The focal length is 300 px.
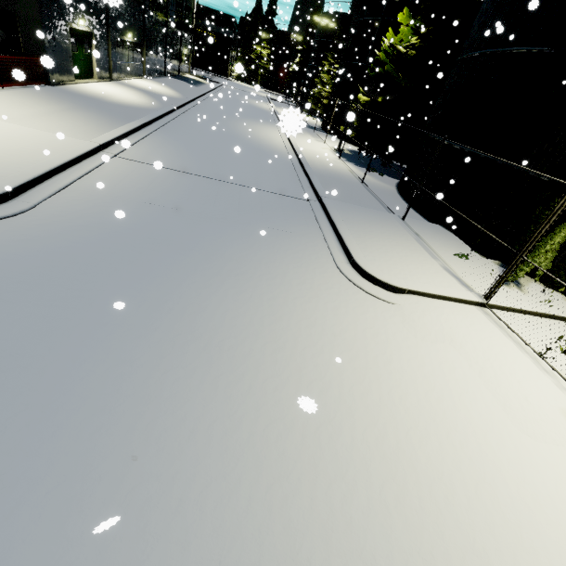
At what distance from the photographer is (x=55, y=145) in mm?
8307

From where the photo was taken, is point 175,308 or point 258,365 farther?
point 175,308

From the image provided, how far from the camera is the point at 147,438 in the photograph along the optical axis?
3147 millimetres

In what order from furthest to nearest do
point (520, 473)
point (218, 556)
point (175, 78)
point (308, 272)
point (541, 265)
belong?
point (175, 78) > point (541, 265) > point (308, 272) > point (520, 473) > point (218, 556)

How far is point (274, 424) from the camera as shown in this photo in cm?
361

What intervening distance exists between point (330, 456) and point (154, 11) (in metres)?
38.7

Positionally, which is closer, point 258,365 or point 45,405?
point 45,405

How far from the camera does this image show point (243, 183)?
35.0ft

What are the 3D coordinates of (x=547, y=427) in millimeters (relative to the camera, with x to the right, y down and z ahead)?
(4166, 2263, 4626)

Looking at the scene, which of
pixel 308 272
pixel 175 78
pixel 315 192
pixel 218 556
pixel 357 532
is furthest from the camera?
pixel 175 78

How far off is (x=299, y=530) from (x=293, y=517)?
0.11 meters

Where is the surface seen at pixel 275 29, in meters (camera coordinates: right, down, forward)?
(-1.89, -63.14, 73.02)

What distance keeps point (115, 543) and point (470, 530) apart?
11.5ft

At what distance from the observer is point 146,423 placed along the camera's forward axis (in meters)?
3.26

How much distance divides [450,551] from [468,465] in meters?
1.13

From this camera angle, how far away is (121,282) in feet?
16.1

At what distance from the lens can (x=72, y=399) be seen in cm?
327

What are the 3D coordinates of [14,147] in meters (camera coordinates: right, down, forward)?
(-6.69, -3.37, 7.47)

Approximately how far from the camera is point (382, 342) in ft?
17.6

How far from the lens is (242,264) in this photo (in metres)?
6.28

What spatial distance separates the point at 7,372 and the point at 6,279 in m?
1.77

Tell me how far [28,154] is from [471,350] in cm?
1103

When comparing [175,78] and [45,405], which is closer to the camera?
[45,405]
